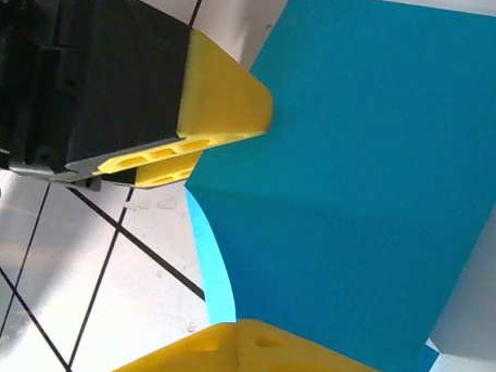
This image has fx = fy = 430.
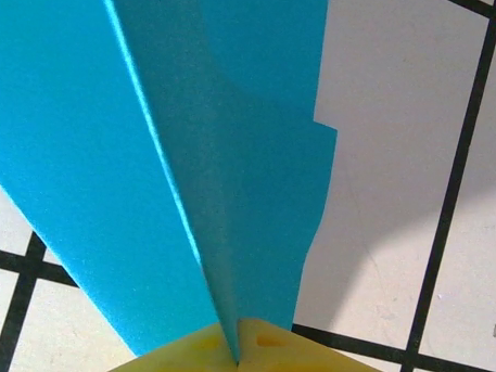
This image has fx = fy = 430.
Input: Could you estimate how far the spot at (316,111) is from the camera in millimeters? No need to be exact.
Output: approx. 112 mm
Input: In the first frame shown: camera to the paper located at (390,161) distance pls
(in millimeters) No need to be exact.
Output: approx. 138 mm
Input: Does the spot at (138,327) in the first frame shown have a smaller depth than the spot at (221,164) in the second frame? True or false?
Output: false
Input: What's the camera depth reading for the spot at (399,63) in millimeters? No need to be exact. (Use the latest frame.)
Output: approx. 118 mm
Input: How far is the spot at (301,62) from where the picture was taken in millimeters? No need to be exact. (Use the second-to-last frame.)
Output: approx. 162 mm
